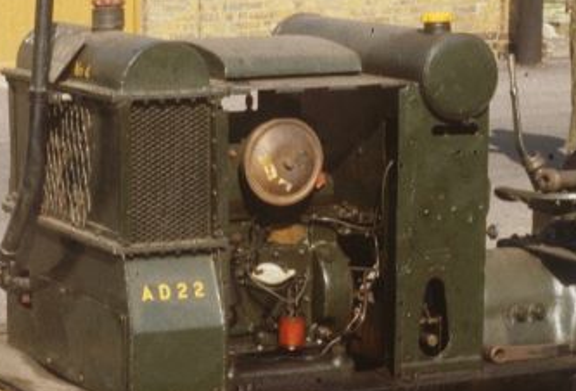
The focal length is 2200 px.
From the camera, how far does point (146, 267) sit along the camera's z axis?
20.7 ft

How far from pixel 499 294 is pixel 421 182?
0.67m

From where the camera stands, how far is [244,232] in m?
6.79

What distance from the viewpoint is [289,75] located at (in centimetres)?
662

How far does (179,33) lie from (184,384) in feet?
42.3

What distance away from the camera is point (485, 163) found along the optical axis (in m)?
6.78

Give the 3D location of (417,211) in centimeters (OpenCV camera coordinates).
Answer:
(40, 5, 669)

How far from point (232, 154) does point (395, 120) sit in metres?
0.52

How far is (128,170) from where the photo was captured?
6.26 m

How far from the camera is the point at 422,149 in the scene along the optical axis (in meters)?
6.66

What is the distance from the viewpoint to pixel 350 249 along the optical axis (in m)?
6.97

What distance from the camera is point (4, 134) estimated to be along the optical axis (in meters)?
15.8

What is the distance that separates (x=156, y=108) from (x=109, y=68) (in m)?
0.19

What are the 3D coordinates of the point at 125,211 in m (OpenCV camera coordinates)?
(-0.46, 0.05, 6.28)

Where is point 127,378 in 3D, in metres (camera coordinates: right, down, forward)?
(-0.46, 0.52, 6.30)

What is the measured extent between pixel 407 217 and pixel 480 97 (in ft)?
1.39

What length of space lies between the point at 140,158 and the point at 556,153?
8.67 metres

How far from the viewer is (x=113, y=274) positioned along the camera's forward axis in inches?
251
